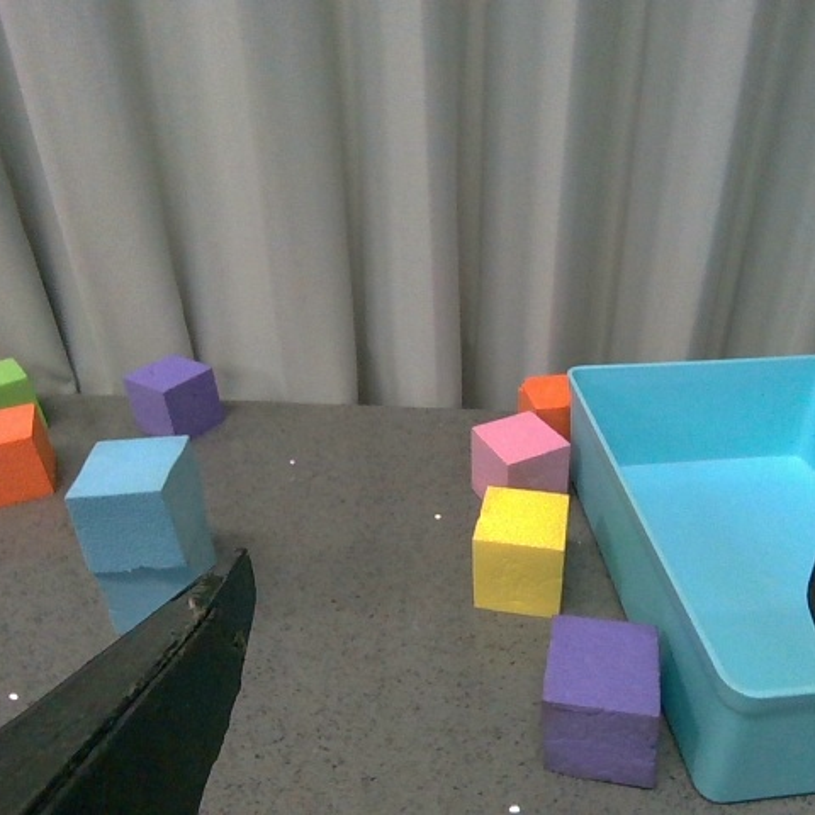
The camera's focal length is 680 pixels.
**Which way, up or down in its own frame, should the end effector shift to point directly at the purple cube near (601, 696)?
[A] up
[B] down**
B

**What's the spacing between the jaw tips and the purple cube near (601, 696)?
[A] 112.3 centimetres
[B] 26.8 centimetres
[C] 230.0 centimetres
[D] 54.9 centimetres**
B

